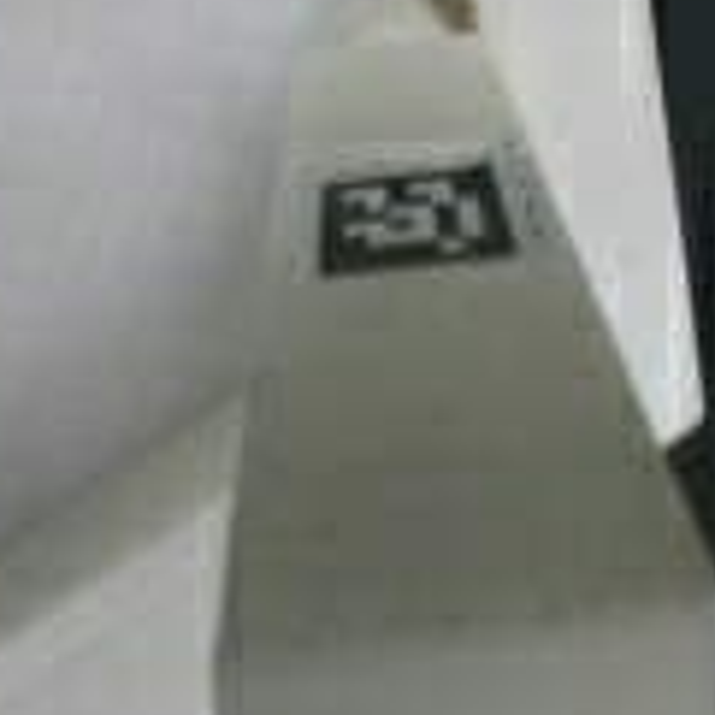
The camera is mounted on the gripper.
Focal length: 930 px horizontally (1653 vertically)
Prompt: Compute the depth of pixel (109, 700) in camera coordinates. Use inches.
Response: Its depth is about 7.1 inches.

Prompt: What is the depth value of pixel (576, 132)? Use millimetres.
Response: Roughly 160 millimetres from the viewpoint.

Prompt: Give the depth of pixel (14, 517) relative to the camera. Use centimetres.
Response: I'd estimate 19.9 centimetres.

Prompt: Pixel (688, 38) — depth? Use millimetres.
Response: The depth is 185 millimetres.

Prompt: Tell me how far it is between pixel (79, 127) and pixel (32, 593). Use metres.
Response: Around 0.051 metres, point to point.

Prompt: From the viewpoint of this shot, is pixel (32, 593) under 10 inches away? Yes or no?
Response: Yes

